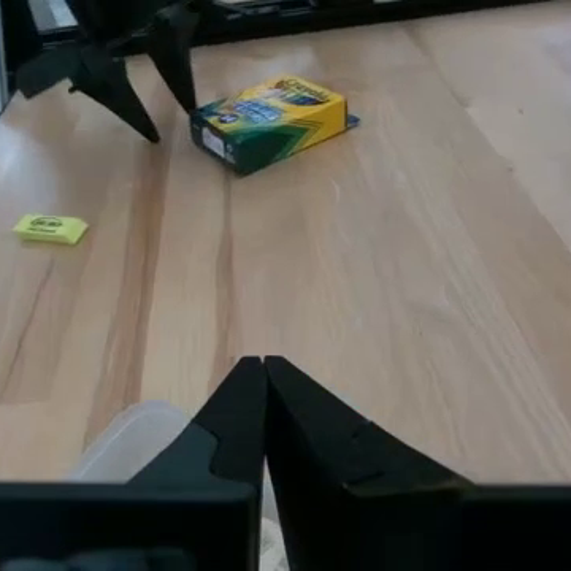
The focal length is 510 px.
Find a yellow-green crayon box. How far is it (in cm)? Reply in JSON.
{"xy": [256, 127], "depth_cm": 36.3}
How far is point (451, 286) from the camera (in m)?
0.271
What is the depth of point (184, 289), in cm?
29.8
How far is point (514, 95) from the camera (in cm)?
40.3
